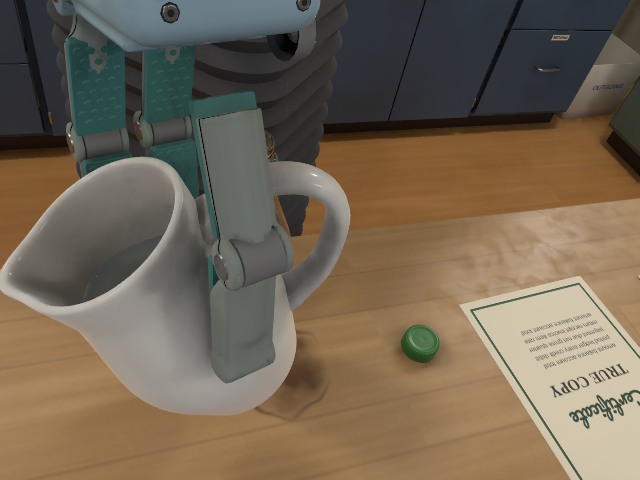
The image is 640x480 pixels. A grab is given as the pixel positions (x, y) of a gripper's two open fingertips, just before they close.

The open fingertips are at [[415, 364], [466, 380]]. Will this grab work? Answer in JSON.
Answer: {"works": false, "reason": "finger_hits_object"}

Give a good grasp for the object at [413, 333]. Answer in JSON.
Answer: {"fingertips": [[391, 330], [447, 361]]}

